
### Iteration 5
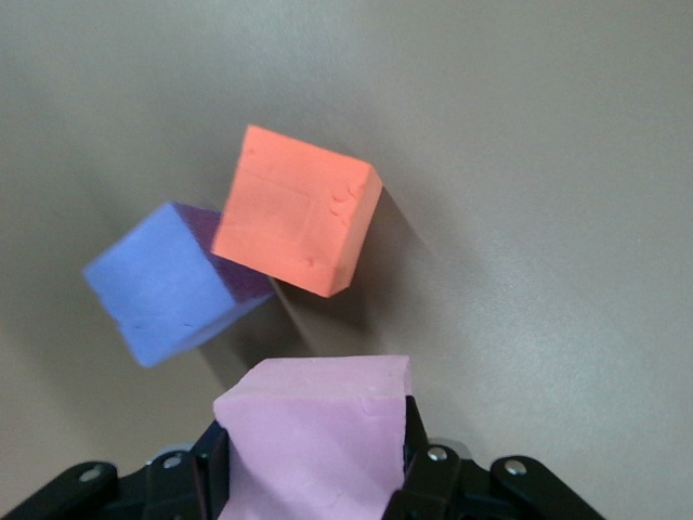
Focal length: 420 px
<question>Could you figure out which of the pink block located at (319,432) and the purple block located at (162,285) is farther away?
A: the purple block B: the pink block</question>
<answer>A</answer>

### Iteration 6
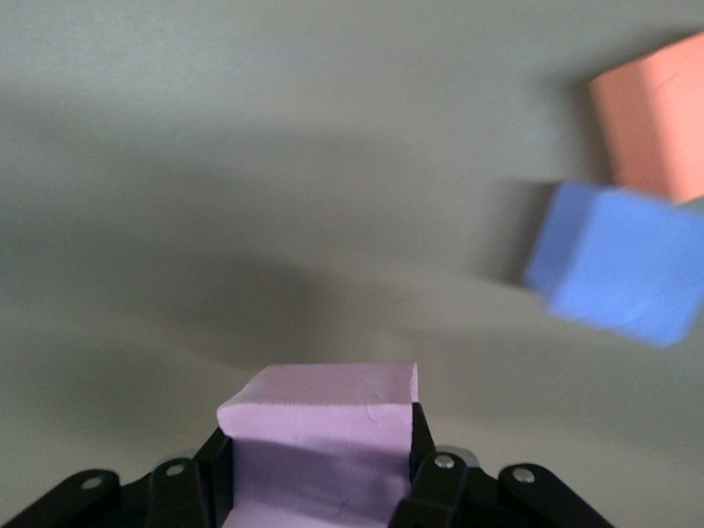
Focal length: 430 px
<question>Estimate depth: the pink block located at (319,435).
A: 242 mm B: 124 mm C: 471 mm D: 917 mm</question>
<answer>B</answer>
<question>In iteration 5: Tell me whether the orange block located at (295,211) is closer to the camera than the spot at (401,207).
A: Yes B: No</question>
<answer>A</answer>
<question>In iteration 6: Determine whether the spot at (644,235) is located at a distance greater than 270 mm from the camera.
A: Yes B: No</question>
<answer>B</answer>
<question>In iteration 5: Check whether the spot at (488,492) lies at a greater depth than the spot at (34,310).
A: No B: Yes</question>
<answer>A</answer>
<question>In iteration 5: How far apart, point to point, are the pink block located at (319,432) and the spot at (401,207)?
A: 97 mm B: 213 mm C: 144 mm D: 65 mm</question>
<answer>C</answer>
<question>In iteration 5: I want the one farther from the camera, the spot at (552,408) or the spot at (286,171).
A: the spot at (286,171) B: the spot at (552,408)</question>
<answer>B</answer>
